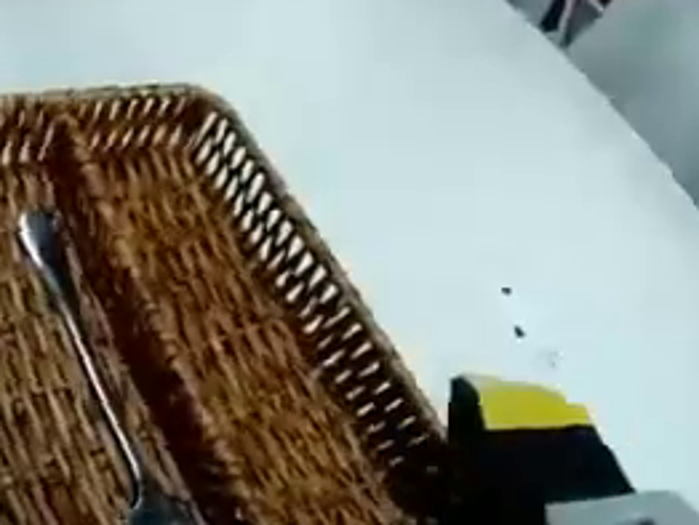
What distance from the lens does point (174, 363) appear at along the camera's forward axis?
184 mm

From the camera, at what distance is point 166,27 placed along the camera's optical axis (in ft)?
1.212

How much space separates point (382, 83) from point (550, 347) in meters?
0.258

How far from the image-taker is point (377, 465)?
0.245 m

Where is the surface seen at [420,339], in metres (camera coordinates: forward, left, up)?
(0.315, -0.041, -0.044)

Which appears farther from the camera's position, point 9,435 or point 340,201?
point 340,201

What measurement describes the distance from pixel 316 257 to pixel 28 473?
0.480 ft

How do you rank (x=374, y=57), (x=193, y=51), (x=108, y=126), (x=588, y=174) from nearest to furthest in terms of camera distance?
(x=108, y=126), (x=193, y=51), (x=374, y=57), (x=588, y=174)

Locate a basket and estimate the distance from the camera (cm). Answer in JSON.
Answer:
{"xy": [321, 323], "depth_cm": 25.4}

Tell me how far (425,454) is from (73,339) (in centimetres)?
15.1

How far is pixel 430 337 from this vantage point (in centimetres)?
31.9

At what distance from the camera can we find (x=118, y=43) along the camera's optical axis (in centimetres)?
33.3

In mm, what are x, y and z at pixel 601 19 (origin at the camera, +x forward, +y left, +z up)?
(829, -451, 369)

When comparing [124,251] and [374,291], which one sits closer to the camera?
[124,251]

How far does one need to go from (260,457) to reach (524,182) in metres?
0.359

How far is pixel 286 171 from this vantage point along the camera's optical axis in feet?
1.117

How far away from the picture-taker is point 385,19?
1.866 ft

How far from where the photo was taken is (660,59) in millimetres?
788
